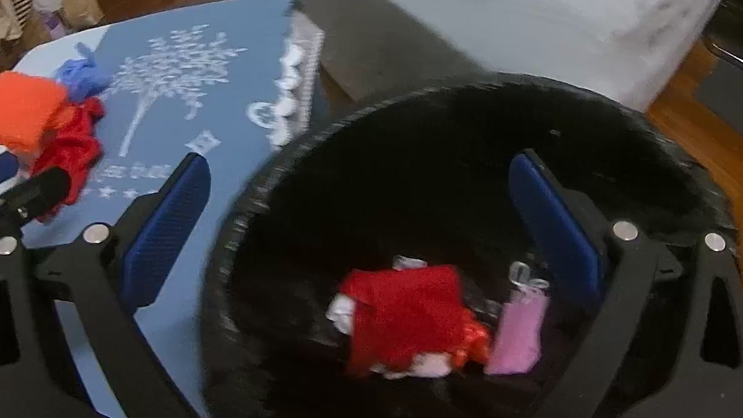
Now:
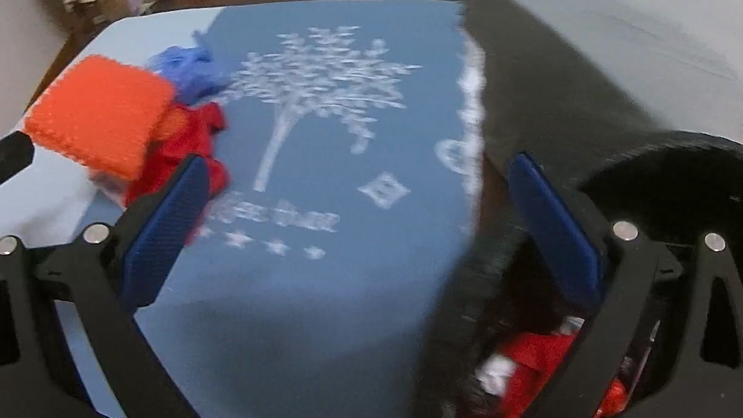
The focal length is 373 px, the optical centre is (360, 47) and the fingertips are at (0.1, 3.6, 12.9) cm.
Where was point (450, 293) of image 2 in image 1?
[231, 211]
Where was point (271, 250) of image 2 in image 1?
[126, 196]
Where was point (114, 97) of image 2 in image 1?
[20, 99]
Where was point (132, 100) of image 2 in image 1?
[32, 100]
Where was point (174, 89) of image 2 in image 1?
[67, 91]
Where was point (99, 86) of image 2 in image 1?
[9, 92]
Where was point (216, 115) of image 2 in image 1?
[95, 107]
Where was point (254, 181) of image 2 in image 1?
[120, 150]
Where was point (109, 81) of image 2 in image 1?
[16, 87]
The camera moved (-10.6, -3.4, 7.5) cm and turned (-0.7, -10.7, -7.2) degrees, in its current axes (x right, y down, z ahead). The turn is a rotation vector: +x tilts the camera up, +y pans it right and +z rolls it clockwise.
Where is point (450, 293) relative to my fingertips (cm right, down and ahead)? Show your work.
Same point in image 1: (231, 211)
Lens distortion: too large to triangulate
Estimated depth: about 16.4 cm
Right of the camera: about 4.9 cm
Down from the camera: about 13.2 cm
Offset = (right, down, depth) - fingertips = (4.9, 13.2, 16.4) - (0.1, 3.6, 12.9) = (4.8, 9.6, 3.5) cm
Between the fingers? no
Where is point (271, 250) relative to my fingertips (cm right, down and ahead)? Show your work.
Same point in image 1: (126, 196)
Lens distortion: significant, but it mostly cancels in the depth
Without the rotation = (126, 196) rotated by (0.7, 10.7, 7.2) degrees = (200, 154)
Shift in y = 154 - 250 = -96 px
Pixels from centre = 154 - 47 = 107 px
Depth = (focal length * move down - pixels from centre * move ahead) / shift = (373 * (-3.4) - 107 * 7.5) / (-96) = (-1268.2 - 802.5) / (-96) = -2070.7 / (-96) = 21.6 cm
Right of the camera: about -5.9 cm
Down from the camera: about 13.4 cm
Offset = (right, down, depth) - fingertips = (-5.9, 13.4, 21.6) - (0.1, 3.6, 12.9) = (-6.0, 9.8, 8.7) cm
Between the fingers? no
